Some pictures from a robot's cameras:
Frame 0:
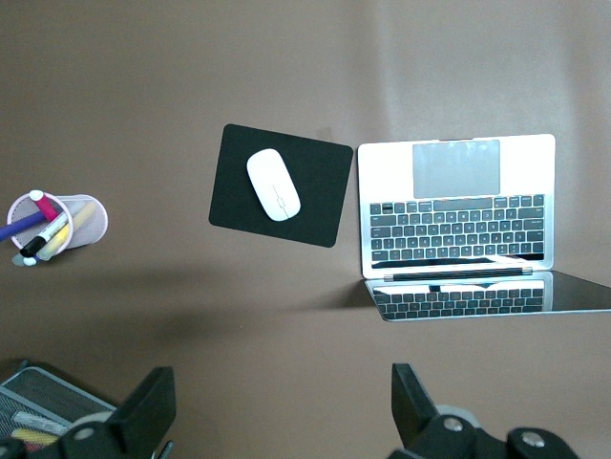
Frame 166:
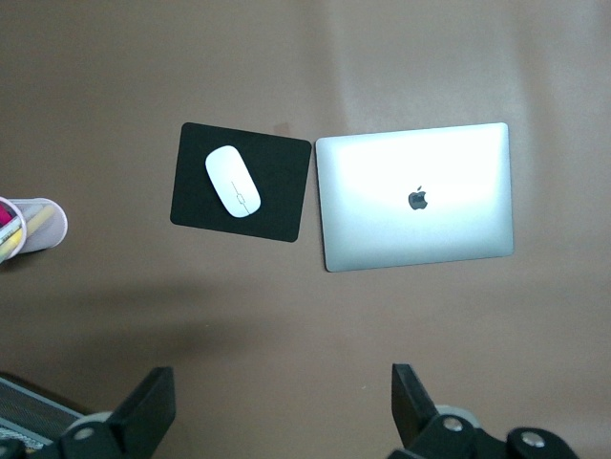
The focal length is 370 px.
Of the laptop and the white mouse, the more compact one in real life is the white mouse.
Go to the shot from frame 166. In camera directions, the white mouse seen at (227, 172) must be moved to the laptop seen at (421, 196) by 302 millimeters to the right, 34 millimeters down and 21 millimeters forward.
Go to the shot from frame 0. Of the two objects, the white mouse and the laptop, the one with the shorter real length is the white mouse.
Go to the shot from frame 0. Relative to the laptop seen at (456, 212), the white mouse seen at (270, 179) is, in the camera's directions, 290 millimeters to the left, 50 millimeters up and 15 millimeters back.
